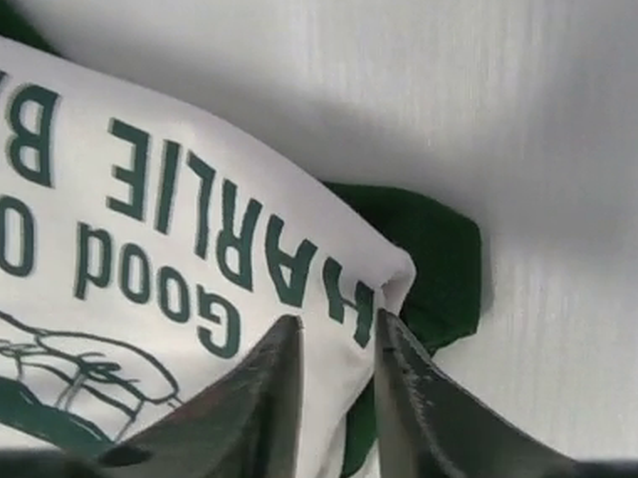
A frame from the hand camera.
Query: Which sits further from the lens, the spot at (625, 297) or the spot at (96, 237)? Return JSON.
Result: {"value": "spot at (96, 237)"}
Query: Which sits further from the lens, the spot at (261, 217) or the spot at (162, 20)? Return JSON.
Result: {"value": "spot at (162, 20)"}
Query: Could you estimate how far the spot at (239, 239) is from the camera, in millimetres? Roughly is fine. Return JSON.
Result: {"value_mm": 166}
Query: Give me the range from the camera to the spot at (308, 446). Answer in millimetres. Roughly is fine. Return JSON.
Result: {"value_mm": 179}
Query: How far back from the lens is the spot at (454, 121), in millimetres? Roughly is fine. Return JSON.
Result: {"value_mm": 156}
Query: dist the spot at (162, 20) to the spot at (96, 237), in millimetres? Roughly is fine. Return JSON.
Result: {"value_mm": 64}
